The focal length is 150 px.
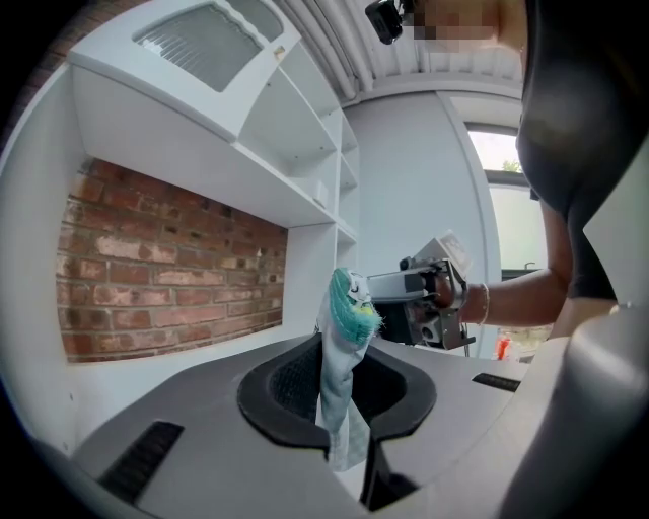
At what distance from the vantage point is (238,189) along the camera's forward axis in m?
0.328

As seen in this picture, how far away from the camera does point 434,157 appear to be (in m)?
0.806

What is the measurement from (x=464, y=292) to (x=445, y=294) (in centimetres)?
2.4

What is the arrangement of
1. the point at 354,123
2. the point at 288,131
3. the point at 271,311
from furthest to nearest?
the point at 354,123, the point at 271,311, the point at 288,131

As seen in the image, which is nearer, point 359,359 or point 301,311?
point 359,359

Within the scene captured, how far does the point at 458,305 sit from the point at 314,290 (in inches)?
18.23

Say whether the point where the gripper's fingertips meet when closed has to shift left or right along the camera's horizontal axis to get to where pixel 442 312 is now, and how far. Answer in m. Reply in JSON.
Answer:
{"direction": "right", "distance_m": 0.133}

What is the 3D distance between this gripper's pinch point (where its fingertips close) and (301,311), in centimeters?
50.2

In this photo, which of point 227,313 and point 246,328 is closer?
point 227,313

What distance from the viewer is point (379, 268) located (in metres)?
0.871

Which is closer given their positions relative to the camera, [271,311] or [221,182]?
[221,182]

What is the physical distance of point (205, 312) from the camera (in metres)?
0.408

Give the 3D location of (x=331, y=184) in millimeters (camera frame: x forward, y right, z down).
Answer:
(560, 7, -289)

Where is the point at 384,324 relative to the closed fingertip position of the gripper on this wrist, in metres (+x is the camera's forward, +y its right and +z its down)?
(0.078, 0.065, 0.033)

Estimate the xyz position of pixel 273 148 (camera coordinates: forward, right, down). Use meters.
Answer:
(0.548, -0.237, -0.472)

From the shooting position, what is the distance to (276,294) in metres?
0.712

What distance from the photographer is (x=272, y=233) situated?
27.09 inches

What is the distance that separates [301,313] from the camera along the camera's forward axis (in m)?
0.574

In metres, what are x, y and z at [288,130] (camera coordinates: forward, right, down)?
(0.463, -0.151, -0.482)

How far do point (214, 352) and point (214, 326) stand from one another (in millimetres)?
113

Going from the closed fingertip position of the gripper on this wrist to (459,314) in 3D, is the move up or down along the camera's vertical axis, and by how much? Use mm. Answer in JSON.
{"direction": "down", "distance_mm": 22}

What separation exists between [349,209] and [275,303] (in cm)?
63.2

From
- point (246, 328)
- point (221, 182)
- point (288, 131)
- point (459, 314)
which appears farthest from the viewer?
point (246, 328)

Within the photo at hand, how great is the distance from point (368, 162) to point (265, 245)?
36.15 inches

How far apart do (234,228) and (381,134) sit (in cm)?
124.4

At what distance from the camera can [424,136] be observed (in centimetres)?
84.1

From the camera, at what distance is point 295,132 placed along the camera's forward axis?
0.475 m
